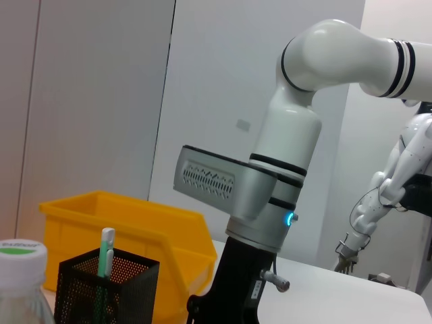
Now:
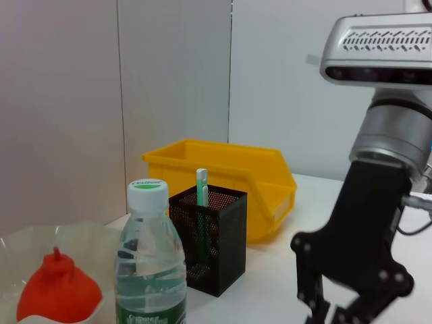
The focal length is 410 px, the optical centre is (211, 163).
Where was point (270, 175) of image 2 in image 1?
[189, 242]
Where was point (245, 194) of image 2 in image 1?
[157, 263]
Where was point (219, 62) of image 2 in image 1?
[147, 114]
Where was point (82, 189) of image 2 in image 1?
out of view
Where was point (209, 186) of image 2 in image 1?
[115, 250]
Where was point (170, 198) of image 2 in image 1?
[62, 263]
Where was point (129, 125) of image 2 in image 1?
[30, 168]
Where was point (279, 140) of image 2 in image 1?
[202, 203]
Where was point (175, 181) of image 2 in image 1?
[75, 241]
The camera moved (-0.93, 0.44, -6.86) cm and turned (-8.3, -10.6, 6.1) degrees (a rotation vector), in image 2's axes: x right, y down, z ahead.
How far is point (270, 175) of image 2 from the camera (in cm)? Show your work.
Same point in image 1: (189, 242)
Lens distortion: small
Without the rotation = (189, 242) rotated by (8.3, 10.6, -6.1) degrees = (270, 180)
Shift in y = 180 - 175 = 5 px, too small to triangulate
Depth by eye ≈ 69.9 cm
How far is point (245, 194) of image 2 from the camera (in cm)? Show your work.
Same point in image 1: (157, 263)
Lens distortion: small
Without the rotation = (157, 263) rotated by (8.3, 10.6, -6.1) degrees = (241, 202)
Shift in y = 202 - 194 = 8 px, too small to triangulate
Depth by eye ≈ 50.9 cm
